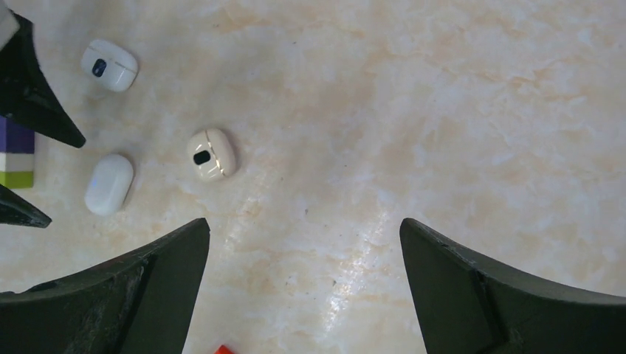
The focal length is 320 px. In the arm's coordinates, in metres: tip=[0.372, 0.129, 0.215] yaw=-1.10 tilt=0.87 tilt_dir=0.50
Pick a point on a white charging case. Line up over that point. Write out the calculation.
White charging case: pixel (111, 177)
Going straight down, the gripper lands at: (313, 197)
Gap right in the image: about -0.222 m
Gap up in the image: about 0.021 m
Image right, in the arm's axes = (cos(yaw), sin(yaw)) = (cos(-1.10), sin(-1.10)) = (0.454, -0.891)
Image up, in the arm's axes = (-sin(yaw), cos(yaw)) = (0.891, 0.454)
Move = gap right * image right + gap up * image up = -0.222 * (0.454, -0.891) + 0.021 * (0.891, 0.454) = (-0.082, 0.207) m
Target = tip + move = (0.372, 0.129) + (-0.082, 0.207) = (0.290, 0.336) m
Length of the move = sqrt((-0.082)^2 + 0.207^2) = 0.223 m
Lined up already (within 0.02 m)? 0.223 >= 0.02, so no
